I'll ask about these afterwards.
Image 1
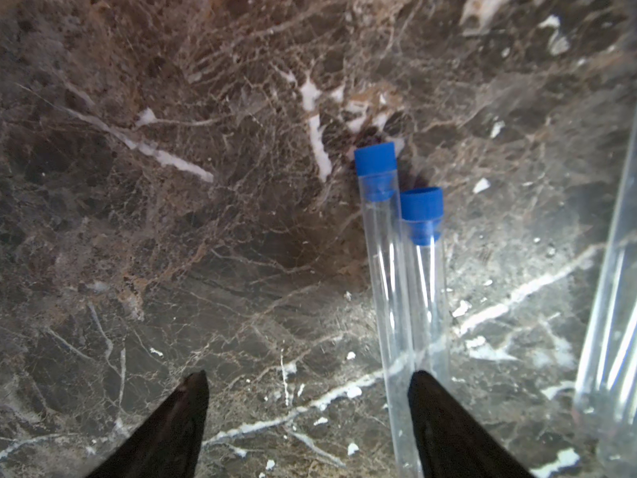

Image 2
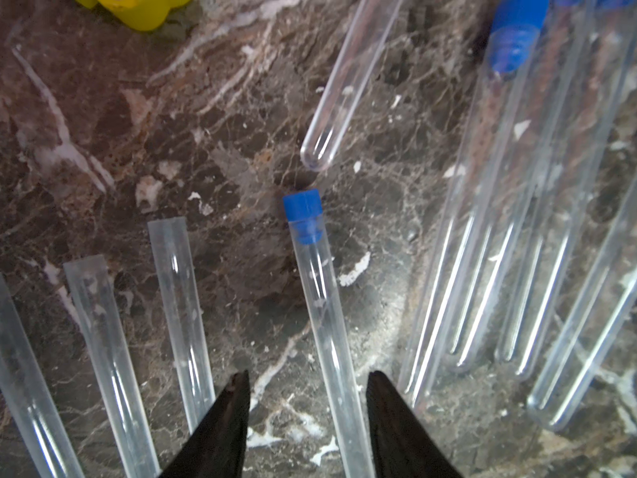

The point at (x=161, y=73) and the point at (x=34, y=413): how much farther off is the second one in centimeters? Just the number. 2.9
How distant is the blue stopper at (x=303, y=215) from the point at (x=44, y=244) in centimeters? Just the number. 13.3
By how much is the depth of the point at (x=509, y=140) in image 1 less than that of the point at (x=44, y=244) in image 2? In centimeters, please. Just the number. 2.2
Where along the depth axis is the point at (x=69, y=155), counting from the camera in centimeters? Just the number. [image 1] 13.5
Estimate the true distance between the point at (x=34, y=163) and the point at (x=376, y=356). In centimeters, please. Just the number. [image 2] 18.5
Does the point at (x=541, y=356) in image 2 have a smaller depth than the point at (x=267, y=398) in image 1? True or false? true
